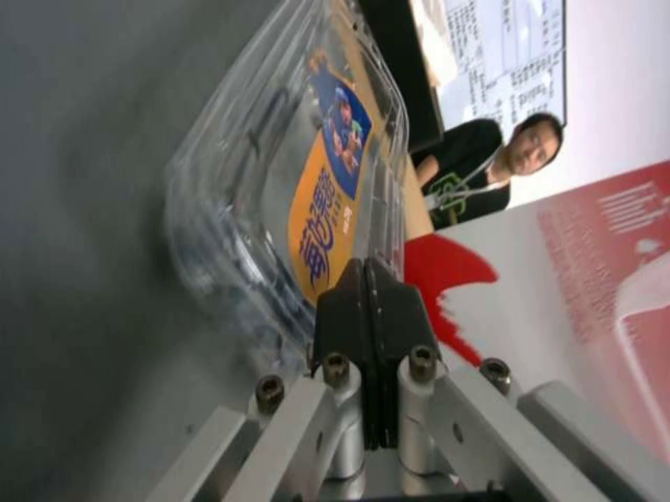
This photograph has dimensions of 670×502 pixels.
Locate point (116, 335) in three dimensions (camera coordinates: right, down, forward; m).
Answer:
(-0.057, 0.016, 0.088)

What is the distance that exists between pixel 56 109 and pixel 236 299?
0.221ft

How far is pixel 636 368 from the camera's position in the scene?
214mm

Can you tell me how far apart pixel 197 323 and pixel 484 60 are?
9.044 ft

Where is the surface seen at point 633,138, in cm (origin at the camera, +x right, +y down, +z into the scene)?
(221.4, -64.2, 248.8)

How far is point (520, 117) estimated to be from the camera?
2606mm

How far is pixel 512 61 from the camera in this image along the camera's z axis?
7.813 ft

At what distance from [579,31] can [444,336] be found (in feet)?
8.87

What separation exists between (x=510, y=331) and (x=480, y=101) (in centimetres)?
267.9

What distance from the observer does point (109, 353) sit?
86 millimetres

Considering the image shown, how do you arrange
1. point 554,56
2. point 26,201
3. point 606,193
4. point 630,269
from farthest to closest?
point 554,56
point 606,193
point 630,269
point 26,201

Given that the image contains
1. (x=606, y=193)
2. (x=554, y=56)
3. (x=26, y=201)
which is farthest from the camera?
(x=554, y=56)

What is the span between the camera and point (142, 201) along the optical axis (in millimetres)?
105

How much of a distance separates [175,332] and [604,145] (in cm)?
328.1

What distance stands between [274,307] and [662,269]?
231 millimetres

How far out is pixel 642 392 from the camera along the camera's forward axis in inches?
8.25

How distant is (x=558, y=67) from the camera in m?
2.36

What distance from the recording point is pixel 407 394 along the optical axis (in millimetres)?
92

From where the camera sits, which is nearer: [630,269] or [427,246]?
[630,269]

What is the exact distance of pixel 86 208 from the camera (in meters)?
0.09

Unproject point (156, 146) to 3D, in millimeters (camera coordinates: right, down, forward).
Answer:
(-60, -27, 114)

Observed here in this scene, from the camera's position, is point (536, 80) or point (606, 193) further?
point (536, 80)
